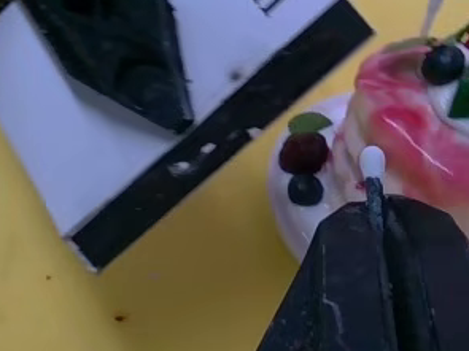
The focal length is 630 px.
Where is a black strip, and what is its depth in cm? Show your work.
Position in the image: (334, 35)
Edge pixels: (82, 255), (359, 13)
Apparent size = sqrt((359 - 82)^2 + (255 - 13)^2) = 368 px
Actual size: about 8.4 cm
Distance = focal length * actual size / apparent size = 630 * 8.4 / 368 = 14.4 cm
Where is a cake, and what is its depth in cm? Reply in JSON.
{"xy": [455, 108], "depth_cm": 20.4}
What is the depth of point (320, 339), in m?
0.065
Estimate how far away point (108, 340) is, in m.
0.205
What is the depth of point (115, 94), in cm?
13.8
